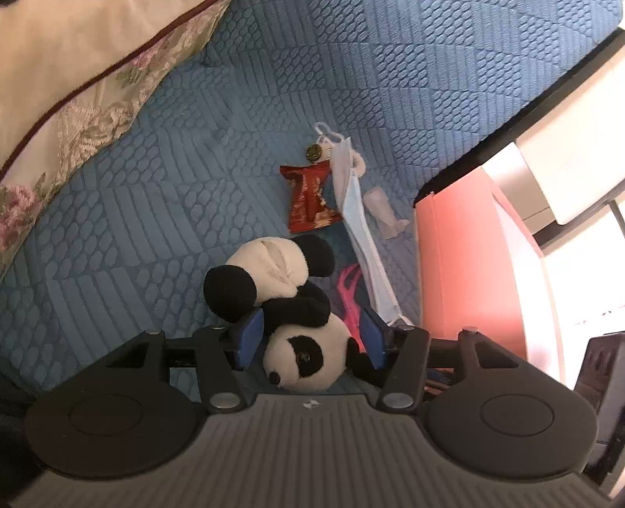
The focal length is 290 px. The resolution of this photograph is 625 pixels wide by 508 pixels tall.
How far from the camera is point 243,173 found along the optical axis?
257mm

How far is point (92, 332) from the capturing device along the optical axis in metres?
0.135

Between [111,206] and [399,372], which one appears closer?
[399,372]

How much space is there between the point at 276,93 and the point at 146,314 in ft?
0.964

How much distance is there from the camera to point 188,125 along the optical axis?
9.41 inches

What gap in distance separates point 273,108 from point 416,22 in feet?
0.660

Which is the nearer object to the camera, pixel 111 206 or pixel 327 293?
pixel 111 206

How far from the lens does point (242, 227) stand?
23.2 centimetres

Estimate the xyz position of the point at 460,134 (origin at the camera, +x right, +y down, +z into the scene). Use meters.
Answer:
(0.195, -0.147, 0.334)

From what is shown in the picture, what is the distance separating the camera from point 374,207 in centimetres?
33.3

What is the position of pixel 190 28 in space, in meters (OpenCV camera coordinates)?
(-0.111, -0.198, 0.195)

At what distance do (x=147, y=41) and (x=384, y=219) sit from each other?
0.975ft

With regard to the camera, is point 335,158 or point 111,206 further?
point 335,158

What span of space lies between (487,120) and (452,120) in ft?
0.161

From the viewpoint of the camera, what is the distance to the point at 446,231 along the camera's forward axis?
355mm

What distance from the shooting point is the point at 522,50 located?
223mm

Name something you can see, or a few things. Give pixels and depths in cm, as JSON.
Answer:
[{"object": "black-and-white plush panda", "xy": [288, 308], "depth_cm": 15.1}, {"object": "blue quilted cover", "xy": [195, 176], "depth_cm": 22.3}]

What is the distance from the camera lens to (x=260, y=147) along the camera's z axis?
0.283m
